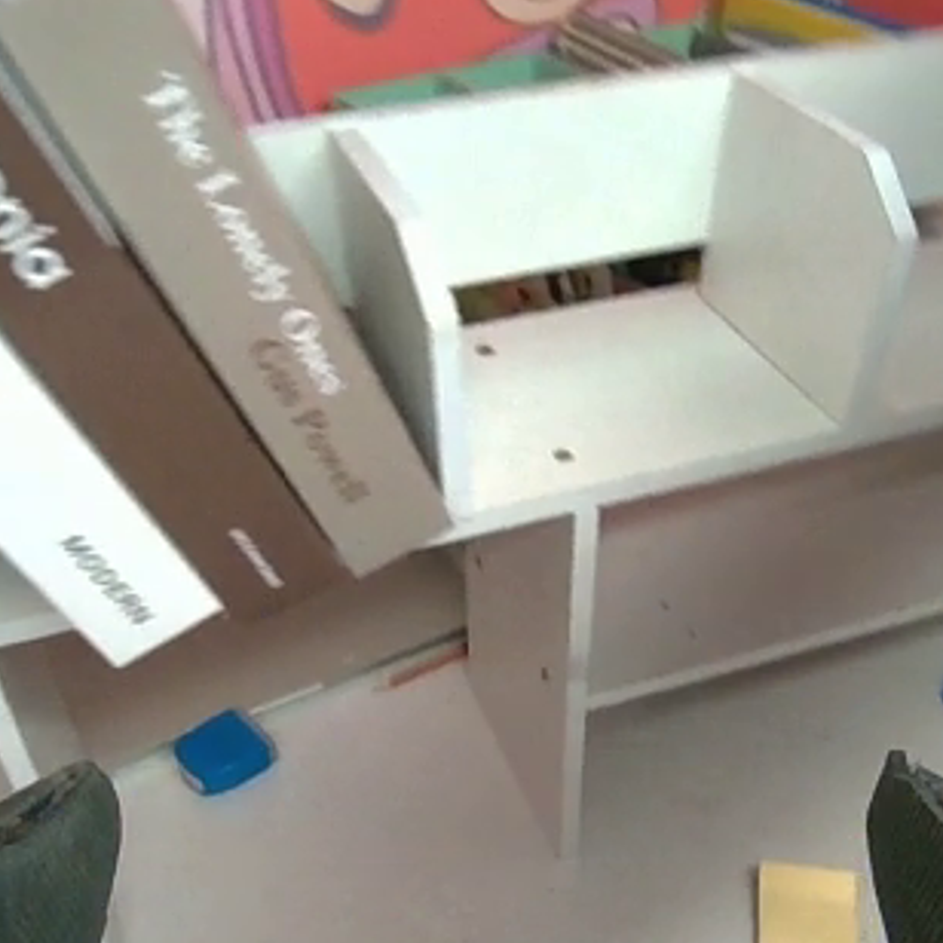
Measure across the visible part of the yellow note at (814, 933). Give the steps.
True size ≈ 5.1 cm
Edge pixels: (760, 933), (858, 933)
Apparent size = 858 - 760 = 98 px
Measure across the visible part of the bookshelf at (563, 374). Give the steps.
True size ≈ 28.3 cm
Edge pixels: (524, 90), (610, 705)
Apparent size = √((610 - 524)² + (705 - 90)²) = 621 px
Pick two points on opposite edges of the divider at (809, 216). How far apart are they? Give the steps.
True size ≈ 11.1 cm
Edge pixels: (769, 360), (837, 121)
Apparent size = √((837 - 769)² + (360 - 121)²) = 248 px
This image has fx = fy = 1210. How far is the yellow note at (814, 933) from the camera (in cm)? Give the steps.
Distance = focal length × true size / apparent size = 1210 × 5.1 / 98 = 63.0 cm
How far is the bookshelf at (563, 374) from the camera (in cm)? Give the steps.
Distance = focal length × true size / apparent size = 1210 × 28.3 / 621 = 55.1 cm
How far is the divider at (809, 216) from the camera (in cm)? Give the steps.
Distance = focal length × true size / apparent size = 1210 × 11.1 / 248 = 54.2 cm
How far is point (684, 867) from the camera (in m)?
0.661
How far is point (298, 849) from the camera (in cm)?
67.2
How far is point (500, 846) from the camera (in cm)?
67.3
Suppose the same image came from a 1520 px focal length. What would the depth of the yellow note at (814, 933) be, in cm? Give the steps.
Distance = focal length × true size / apparent size = 1520 × 5.1 / 98 = 79.1 cm
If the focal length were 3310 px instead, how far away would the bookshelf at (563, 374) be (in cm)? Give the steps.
Distance = focal length × true size / apparent size = 3310 × 28.3 / 621 = 150.8 cm
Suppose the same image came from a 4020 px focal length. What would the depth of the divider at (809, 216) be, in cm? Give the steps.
Distance = focal length × true size / apparent size = 4020 × 11.1 / 248 = 179.9 cm
